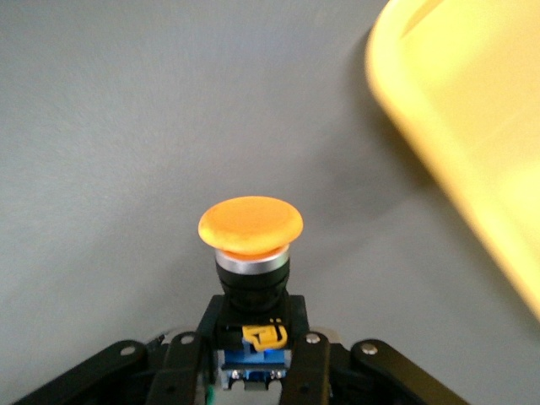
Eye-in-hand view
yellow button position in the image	column 251, row 224
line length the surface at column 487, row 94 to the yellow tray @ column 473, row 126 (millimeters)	22
